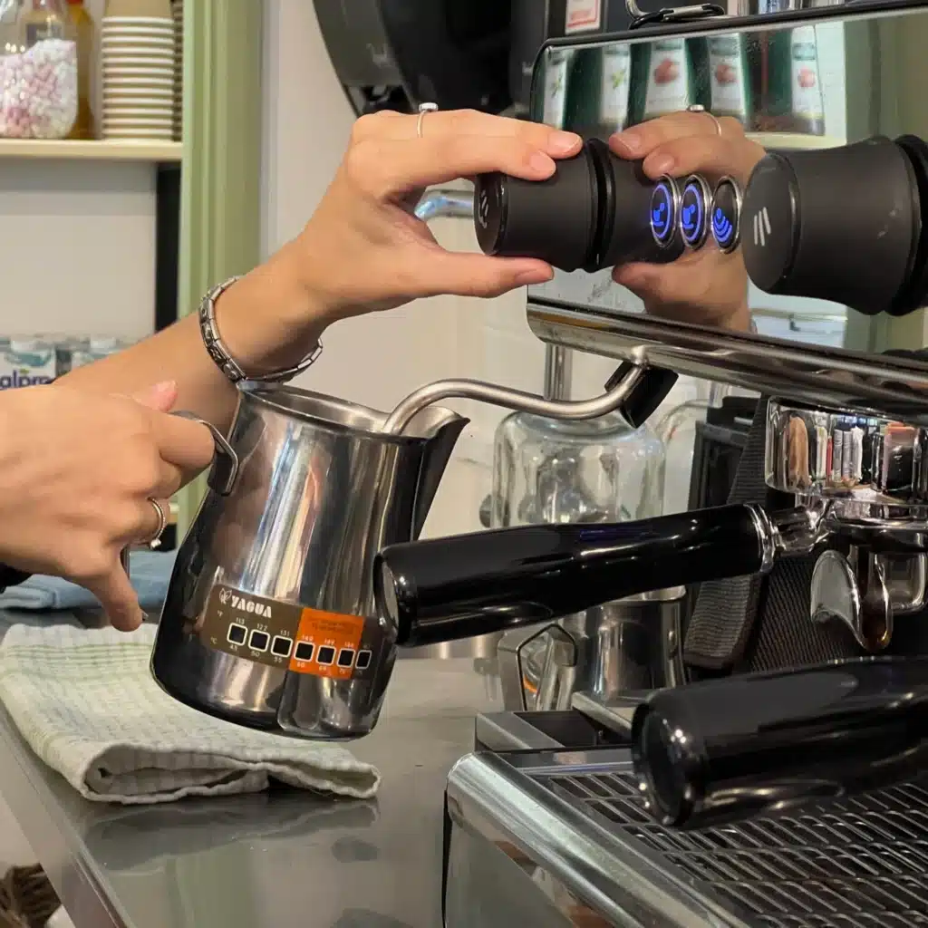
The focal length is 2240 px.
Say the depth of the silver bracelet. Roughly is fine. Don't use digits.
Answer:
one hundred eight centimetres
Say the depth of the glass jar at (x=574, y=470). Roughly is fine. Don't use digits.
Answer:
one hundred twenty-four centimetres
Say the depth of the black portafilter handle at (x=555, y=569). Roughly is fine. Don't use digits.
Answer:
seventy-two centimetres
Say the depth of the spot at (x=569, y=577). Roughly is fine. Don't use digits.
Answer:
seventy-two centimetres
